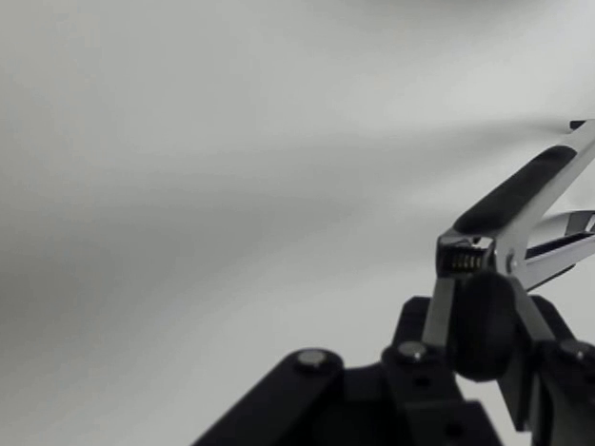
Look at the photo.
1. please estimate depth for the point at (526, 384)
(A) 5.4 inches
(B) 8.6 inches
(A)
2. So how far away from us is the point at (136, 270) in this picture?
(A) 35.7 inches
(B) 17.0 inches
(B)
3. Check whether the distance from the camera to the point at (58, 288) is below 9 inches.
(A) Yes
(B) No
(B)
